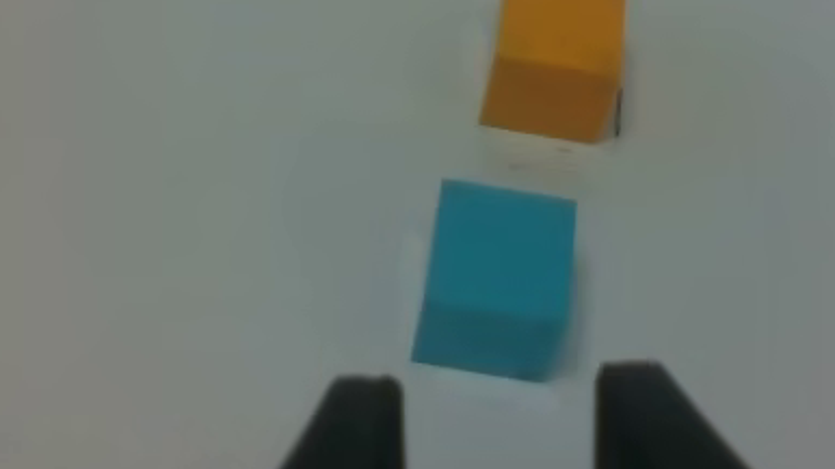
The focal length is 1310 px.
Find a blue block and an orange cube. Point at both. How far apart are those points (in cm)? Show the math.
Blue block: at (498, 286), depth ≈ 36.0 cm
Orange cube: at (557, 65), depth ≈ 40.7 cm
Offset across the image ≈ 6.5 cm
Depth offset = 40.7 - 36.0 = 4.7 cm
Total distance = √(offset across the image² + depth offset²) = √(6.5² + 4.7²) = 8.0 cm
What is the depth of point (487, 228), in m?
0.369
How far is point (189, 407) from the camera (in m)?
0.364
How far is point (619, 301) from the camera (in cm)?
40.1
